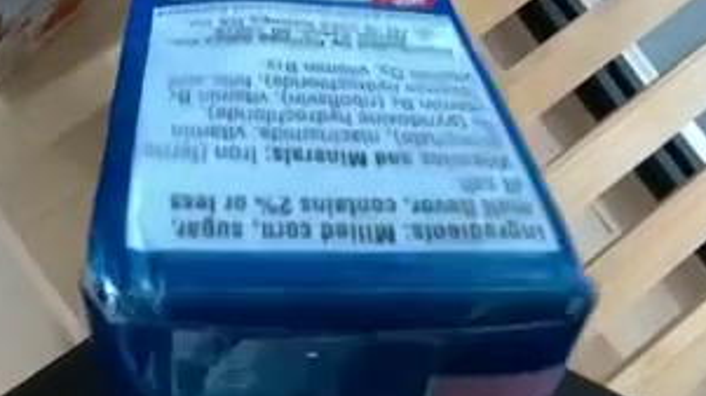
Of the spot at (650, 71) and the spot at (299, 97), the more remote from the camera is the spot at (650, 71).
The distance from the camera to the spot at (395, 64) is 8.5 cm.
Checking the spot at (198, 310) against the spot at (606, 205), the farther from the camera turns out to be the spot at (606, 205).
In the real scene, the spot at (650, 71) and the spot at (395, 64) are separated by 16.7 cm, point to point.
Seen from the camera, the spot at (676, 92) lies at a depth of 22.8 cm.
The vector from the spot at (299, 97) to the spot at (160, 317) has a length of 2.9 cm.
